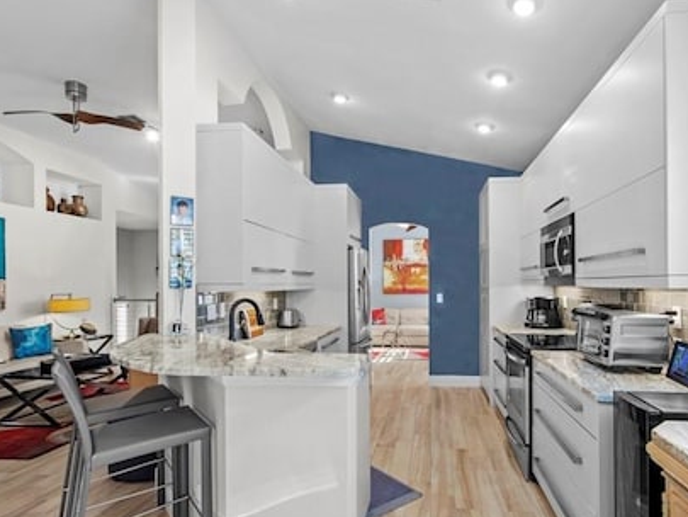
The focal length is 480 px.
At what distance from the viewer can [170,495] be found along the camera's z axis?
8.11ft

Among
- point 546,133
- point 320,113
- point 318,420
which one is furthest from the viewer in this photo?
point 320,113

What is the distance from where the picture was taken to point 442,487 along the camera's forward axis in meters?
2.83

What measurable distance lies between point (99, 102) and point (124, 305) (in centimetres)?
483

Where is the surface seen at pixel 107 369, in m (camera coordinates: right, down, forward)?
(-2.63, 1.27, 5.57)

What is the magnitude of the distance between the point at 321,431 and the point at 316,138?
201 inches

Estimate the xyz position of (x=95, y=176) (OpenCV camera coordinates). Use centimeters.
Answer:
(-341, -112, 707)

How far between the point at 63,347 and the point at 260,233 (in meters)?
4.01

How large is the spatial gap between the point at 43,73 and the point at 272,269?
9.22 feet

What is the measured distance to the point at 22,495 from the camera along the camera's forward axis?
2.97 m

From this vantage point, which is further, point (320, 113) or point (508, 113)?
point (320, 113)

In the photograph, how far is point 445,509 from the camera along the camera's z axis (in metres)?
2.53

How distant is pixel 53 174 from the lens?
21.6 ft

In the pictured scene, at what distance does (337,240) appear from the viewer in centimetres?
494

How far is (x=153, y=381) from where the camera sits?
2.91 m

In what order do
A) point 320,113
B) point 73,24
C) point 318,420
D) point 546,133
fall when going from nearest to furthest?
point 318,420, point 73,24, point 546,133, point 320,113

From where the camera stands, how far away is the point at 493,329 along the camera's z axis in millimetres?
4543

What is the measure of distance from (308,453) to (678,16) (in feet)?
6.84

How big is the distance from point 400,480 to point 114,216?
6.17m

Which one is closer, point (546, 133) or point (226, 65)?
point (226, 65)

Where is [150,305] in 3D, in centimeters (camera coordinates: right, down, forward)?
(-362, 92, 936)

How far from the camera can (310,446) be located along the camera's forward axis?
1700 mm

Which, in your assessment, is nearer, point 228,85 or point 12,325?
point 228,85
